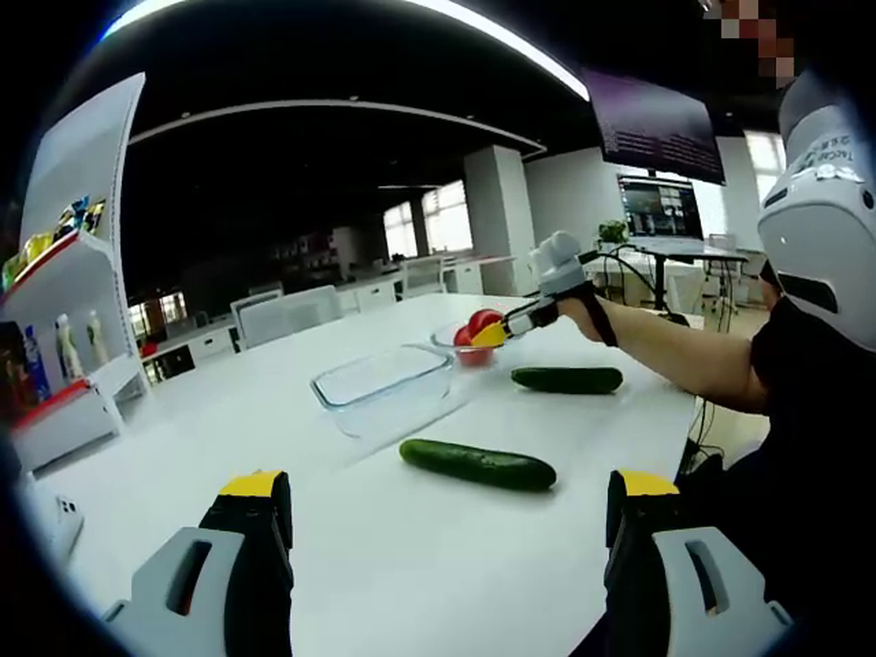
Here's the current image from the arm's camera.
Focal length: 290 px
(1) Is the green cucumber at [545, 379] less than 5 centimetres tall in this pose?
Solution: Yes
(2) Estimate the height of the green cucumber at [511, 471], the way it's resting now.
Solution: 3.1 centimetres
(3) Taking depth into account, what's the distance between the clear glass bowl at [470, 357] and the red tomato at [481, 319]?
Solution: 9.8 centimetres
